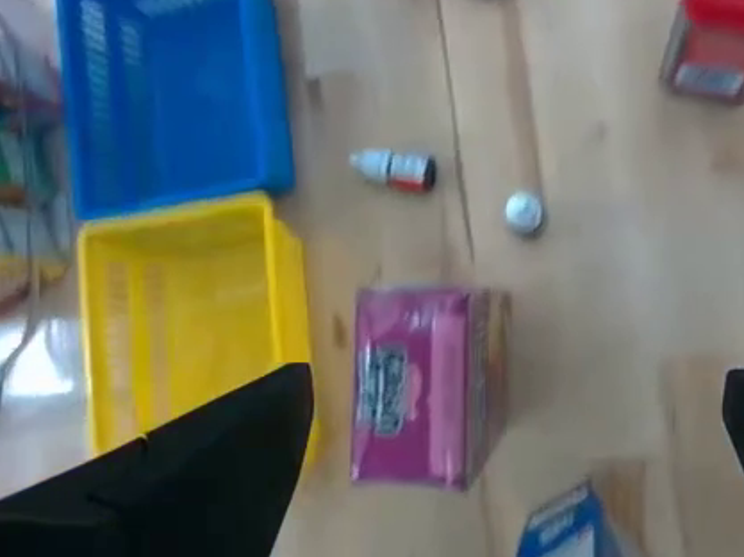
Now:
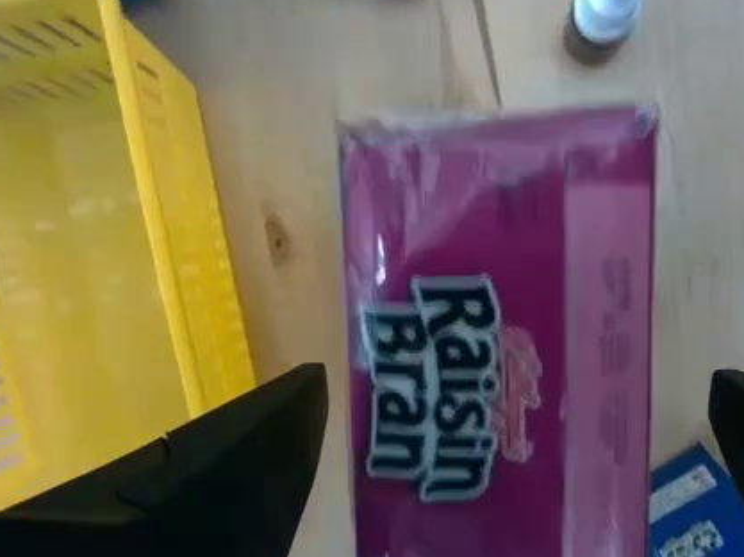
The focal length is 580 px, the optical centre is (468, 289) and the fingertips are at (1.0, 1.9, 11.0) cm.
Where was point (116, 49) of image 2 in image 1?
[269, 233]
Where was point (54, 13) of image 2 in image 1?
[240, 215]
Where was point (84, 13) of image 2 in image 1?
[255, 216]
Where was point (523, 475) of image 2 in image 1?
[413, 426]
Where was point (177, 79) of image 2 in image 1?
[293, 240]
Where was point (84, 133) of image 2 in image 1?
[243, 264]
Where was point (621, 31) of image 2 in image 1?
[529, 228]
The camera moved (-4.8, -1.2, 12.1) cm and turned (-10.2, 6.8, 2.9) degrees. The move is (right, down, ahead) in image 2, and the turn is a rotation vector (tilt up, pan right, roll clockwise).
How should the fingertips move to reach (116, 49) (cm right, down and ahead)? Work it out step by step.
Match in image 1: (269, 233)
Lens distortion: small
Corrected for the turn = (269, 233) rotated by (10.2, -6.8, -2.9) degrees = (174, 133)
Disparity in y = 133 - 49 = 84 px
Pixels from centre = 133 - 289 = -156 px
Depth = (focal length · move down - pixels from centre · move ahead) / disparity = (580 · (-1.2) - (-156) · 12.1) / 84 = (-696 - (-1887.6)) / 84 = 1191.6 / 84 = 14.2 cm
Right of the camera = (x - centre x) · depth / focal length = (116 - 468) · 14.2 / 580 = -8.6 cm
Down from the camera = (y - centre y) · depth / focal length = (49 - 289) · 14.2 / 580 = -5.9 cm
Offset = (right, down, depth) - fingertips = (-8.6, -5.9, 14.2) - (1.0, 1.9, 11.0) = (-9.6, -7.8, 3.2) cm
Between the fingers? no
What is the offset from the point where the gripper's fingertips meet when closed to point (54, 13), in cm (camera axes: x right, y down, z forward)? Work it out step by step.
Match in image 1: (240, 215)
Lens distortion: small
Corrected for the turn = (240, 215) rotated by (10.2, -6.8, -2.9) degrees = (138, 114)
Disparity in y = 114 - 13 = 101 px
Pixels from centre = 114 - 289 = -175 px
Depth = (focal length · move down - pixels from centre · move ahead) / disparity = (580 · (-1.2) - (-175) · 12.1) / 101 = (-696 - (-2117.5)) / 101 = 1421.5 / 101 = 14.1 cm
Right of the camera ≈ -10.2 cm
Down from the camera ≈ -6.8 cm
Offset = (right, down, depth) - fingertips = (-10.2, -6.8, 14.1) - (1.0, 1.9, 11.0) = (-11.2, -8.7, 3.1) cm
Between the fingers? no
